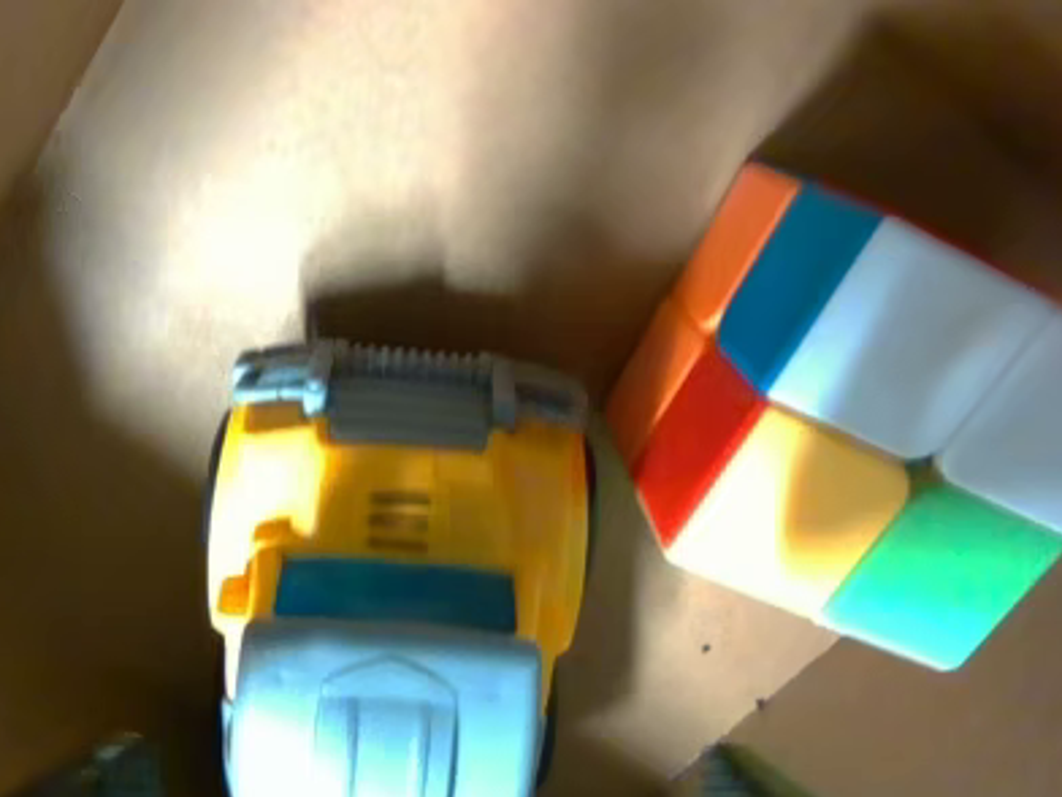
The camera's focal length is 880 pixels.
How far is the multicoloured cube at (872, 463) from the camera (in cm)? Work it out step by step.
Real size ≈ 4.9 cm
Edge pixels: (797, 611), (977, 261)
Size in pixels = √((977 - 797)² + (611 - 261)²) = 394 px
Depth = focal length · real size / size in pixels = 880 · 4.9 / 394 = 10.9 cm
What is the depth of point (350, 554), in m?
0.119
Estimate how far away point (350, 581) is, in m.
0.116
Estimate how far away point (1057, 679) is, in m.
0.142
